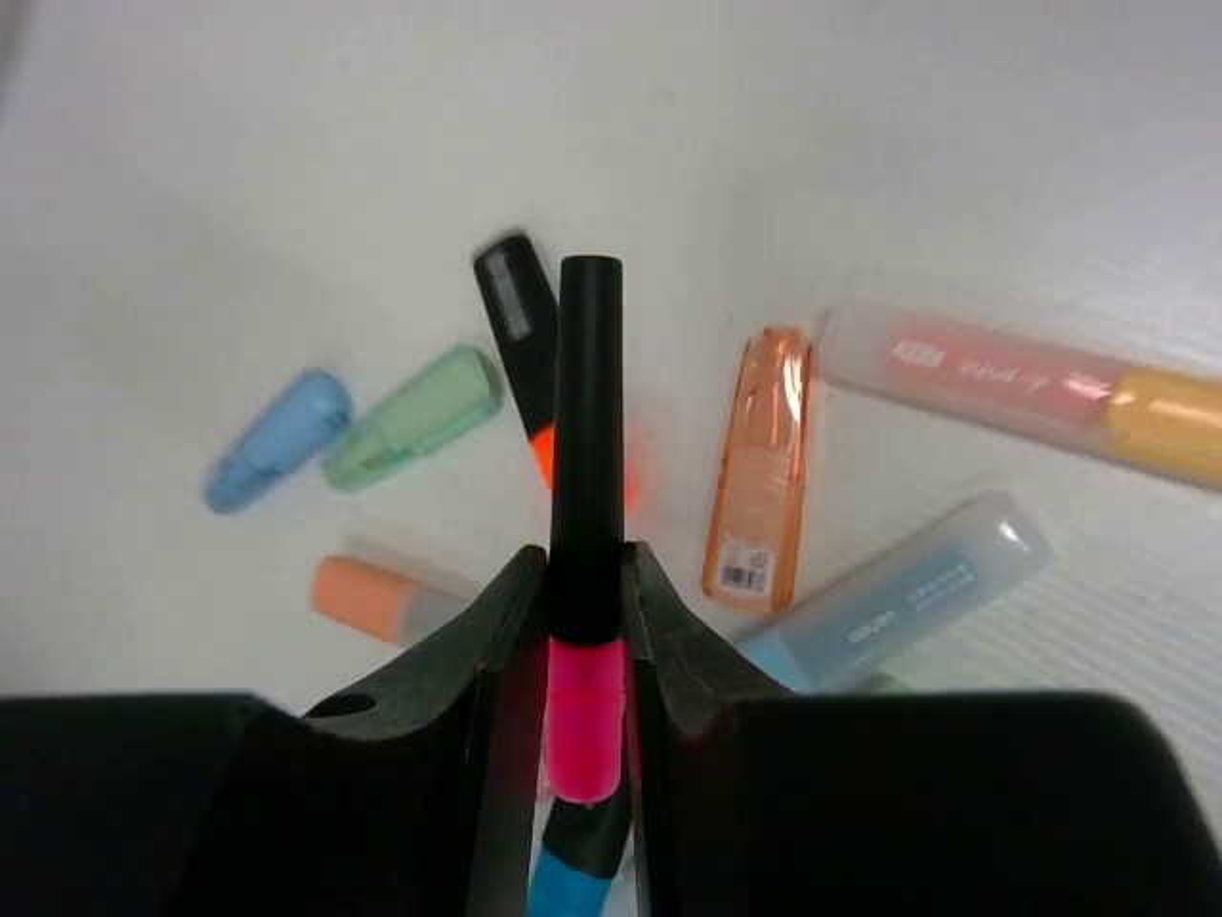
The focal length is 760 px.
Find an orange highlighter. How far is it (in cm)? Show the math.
Pixel: (760, 486)
Opposite edges: (744, 610), (781, 328)
Span in pixels = √((781 − 744)² + (610 − 328)²) = 284 px
True span ≈ 8.4 cm
Depth = focal length × true span ÷ span in pixels = 760 × 8.4 ÷ 284 = 22.5 cm
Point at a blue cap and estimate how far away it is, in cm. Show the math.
Pixel: (308, 415)
Opposite edges: (252, 422), (296, 466)
Span in pixels = √((296 − 252)² + (466 − 422)²) = 62 px
True span ≈ 2.6 cm
Depth = focal length × true span ÷ span in pixels = 760 × 2.6 ÷ 62 = 31.9 cm
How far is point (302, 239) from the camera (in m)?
0.32
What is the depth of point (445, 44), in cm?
29.1
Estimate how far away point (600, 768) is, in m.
0.15
